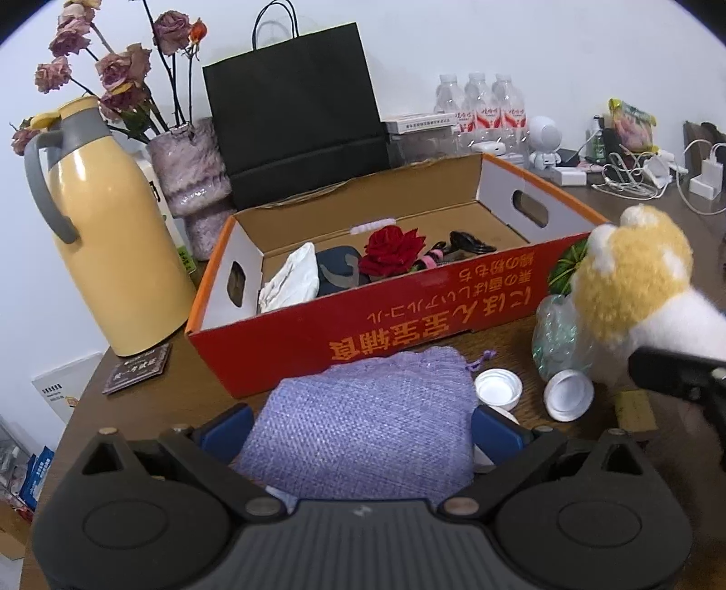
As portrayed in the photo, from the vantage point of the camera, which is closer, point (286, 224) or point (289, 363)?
point (289, 363)

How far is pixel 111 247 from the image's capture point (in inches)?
10.67

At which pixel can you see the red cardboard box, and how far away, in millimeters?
(409, 317), 220 millimeters

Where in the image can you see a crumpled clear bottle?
[558, 335]

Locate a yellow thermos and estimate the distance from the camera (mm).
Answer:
[109,236], 265 mm

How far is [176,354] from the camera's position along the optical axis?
317 millimetres

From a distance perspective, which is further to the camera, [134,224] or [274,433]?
[134,224]

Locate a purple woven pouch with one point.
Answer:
[371, 399]

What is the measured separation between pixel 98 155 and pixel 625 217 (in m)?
0.46

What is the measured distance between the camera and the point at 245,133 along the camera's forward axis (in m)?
0.43

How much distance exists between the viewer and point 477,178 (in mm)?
390

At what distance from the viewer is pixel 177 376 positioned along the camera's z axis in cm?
28.5

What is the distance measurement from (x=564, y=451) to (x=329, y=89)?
0.52m

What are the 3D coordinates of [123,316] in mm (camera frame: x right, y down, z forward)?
(-267, -13, 306)

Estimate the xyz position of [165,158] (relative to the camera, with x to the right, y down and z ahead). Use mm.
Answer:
(-307, -263, 408)

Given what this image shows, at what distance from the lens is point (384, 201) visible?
0.39 m

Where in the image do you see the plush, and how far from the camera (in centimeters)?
[636, 282], 10.6 centimeters

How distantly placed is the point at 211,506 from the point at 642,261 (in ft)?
0.56

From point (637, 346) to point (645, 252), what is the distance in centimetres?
4.1

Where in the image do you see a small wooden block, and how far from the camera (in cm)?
(636, 408), 15.5 cm

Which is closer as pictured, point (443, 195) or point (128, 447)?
point (128, 447)

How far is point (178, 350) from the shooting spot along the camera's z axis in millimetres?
322

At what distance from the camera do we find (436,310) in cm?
22.1
